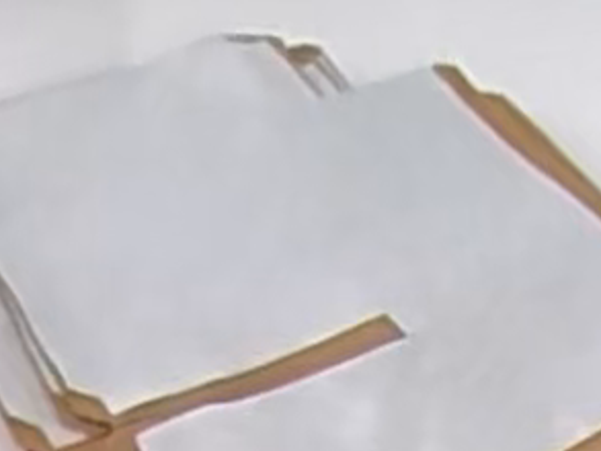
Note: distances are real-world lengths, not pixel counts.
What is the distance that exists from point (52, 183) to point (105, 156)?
0.072 feet

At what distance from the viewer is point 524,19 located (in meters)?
0.849

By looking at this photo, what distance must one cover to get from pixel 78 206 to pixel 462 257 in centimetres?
13.3

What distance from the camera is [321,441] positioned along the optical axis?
42.9 centimetres

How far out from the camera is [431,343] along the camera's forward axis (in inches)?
18.25

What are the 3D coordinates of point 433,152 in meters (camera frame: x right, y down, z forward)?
(0.048, -0.026, 0.544)

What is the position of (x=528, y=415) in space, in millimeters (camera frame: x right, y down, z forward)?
(65, 54, 434)

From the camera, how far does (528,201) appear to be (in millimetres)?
525

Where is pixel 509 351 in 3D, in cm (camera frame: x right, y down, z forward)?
(6.3, 3.8, 45.8)

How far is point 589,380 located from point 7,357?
0.564 ft

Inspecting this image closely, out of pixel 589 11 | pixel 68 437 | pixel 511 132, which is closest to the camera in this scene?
pixel 68 437

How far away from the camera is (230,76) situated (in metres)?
0.577

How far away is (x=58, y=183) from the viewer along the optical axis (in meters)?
0.539

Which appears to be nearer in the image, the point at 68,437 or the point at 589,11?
the point at 68,437

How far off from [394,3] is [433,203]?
339 millimetres

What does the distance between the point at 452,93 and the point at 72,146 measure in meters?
0.141

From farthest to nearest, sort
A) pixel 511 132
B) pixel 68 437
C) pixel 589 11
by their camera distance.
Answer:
1. pixel 589 11
2. pixel 511 132
3. pixel 68 437

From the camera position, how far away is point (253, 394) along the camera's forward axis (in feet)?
1.460

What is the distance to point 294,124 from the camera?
563mm

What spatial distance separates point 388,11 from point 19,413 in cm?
45.3

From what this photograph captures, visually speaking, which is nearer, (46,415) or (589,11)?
(46,415)

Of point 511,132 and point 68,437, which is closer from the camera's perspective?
point 68,437

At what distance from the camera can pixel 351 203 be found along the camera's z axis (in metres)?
0.520
